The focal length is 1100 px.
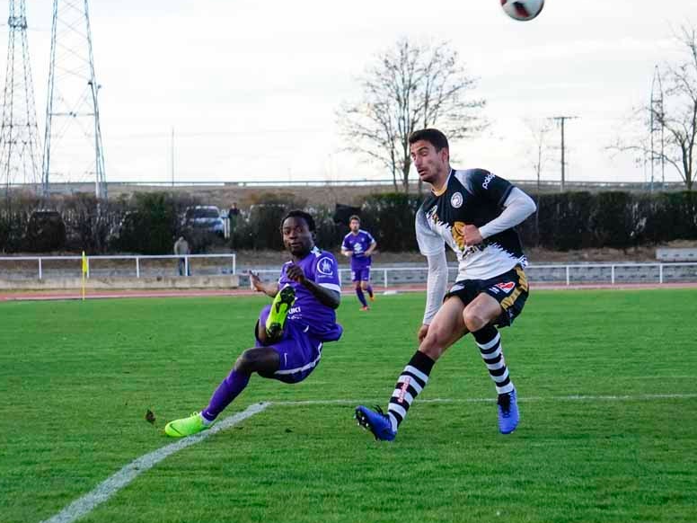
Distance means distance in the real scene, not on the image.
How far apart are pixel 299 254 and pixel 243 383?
100cm

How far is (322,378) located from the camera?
11.6 metres

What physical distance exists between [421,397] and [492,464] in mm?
3230

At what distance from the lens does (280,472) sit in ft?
20.9

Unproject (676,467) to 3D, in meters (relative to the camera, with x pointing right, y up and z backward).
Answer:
(1.89, -1.18, -6.38)

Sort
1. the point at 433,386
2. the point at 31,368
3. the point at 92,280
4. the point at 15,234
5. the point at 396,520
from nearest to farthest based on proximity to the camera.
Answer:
the point at 396,520 < the point at 433,386 < the point at 31,368 < the point at 92,280 < the point at 15,234

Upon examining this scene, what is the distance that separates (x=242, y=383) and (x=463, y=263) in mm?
1808

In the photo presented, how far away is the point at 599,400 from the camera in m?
9.43

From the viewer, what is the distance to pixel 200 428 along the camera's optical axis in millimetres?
7734

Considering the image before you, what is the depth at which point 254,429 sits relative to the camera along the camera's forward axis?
8092 mm

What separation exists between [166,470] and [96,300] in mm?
26380

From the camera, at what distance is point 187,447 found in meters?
7.26

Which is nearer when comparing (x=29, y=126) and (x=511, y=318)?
(x=511, y=318)

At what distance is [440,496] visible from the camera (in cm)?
567

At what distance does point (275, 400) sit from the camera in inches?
388

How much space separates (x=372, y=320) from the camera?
21375 mm

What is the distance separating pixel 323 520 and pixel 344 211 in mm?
40703

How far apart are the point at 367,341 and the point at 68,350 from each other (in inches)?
170

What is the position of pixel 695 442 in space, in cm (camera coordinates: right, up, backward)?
(226, -118, -723)

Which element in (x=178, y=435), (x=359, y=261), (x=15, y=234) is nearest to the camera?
(x=178, y=435)

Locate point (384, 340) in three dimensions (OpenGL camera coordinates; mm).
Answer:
(544, -1177, -16547)

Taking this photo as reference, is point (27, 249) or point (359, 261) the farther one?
point (27, 249)

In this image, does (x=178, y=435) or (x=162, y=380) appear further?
(x=162, y=380)
